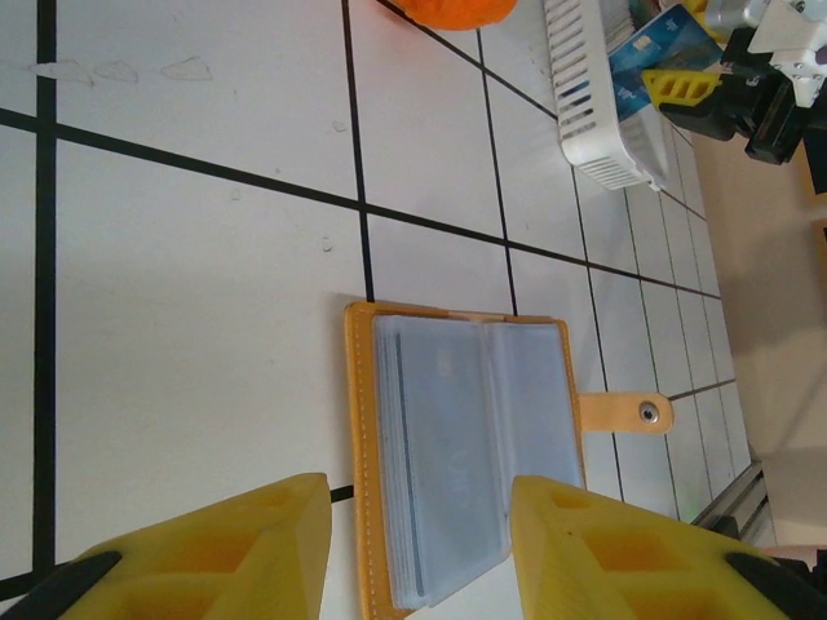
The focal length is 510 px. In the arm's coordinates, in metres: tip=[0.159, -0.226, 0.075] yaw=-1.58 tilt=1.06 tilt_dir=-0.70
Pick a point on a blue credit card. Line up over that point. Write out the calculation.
Blue credit card: at (673, 41)
Going straight down, the gripper lands at: (229, 484)
Offset right in the picture ≈ 0.217 m
Offset up in the picture ≈ 0.249 m
Picture right, in the arm's axes = (cos(yaw), sin(yaw)) = (cos(-1.58), sin(-1.58)) = (-0.009, -1.000)
Picture up, in the arm's axes = (-sin(yaw), cos(yaw)) = (1.000, -0.009)
Move = offset right × picture right + offset up × picture up = 0.217 × (-0.009, -1.000) + 0.249 × (1.000, -0.009) = (0.247, -0.219) m
New position = tip + move = (0.159, -0.226) + (0.247, -0.219) = (0.406, -0.445) m
Distance to move = √(0.247² + (-0.219)²) = 0.330 m
Lined up before moving (within 0.02 m)? 0.330 ≥ 0.02, so no
